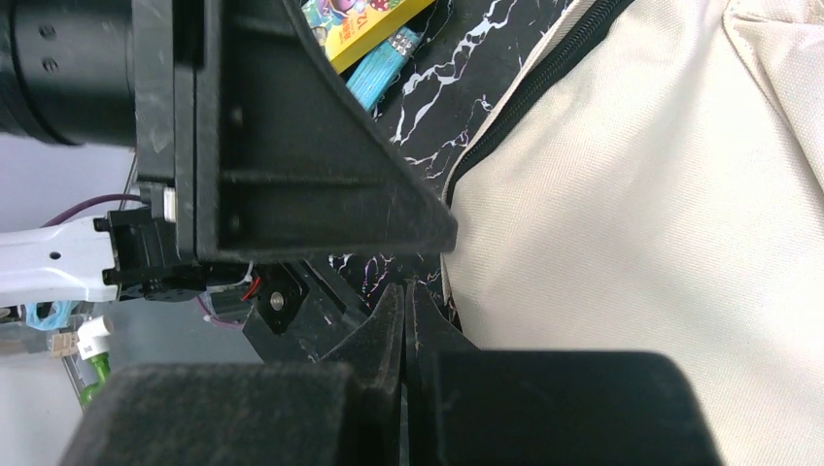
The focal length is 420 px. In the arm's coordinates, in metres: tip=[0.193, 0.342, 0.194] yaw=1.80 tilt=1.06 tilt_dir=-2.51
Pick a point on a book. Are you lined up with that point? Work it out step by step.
Book: at (350, 23)
Spot straight below the gripper: (554, 274)
Gap right in the picture ≈ -0.153 m
Gap up in the picture ≈ 0.214 m
Picture right, in the arm's axes = (cos(yaw), sin(yaw)) = (cos(1.80), sin(1.80)) = (-0.227, 0.974)
Picture up, in the arm's axes = (-sin(yaw), cos(yaw)) = (-0.974, -0.227)
Move = gap right × picture right + gap up × picture up = -0.153 × (-0.227, 0.974) + 0.214 × (-0.974, -0.227) = (-0.174, -0.198) m
Goal = tip + move = (0.193, 0.342) + (-0.174, -0.198) = (0.019, 0.144) m
Distance to move = √((-0.174)² + (-0.198)²) = 0.264 m
Lined up (within 0.02 m)? 0.264 ≥ 0.02, so no
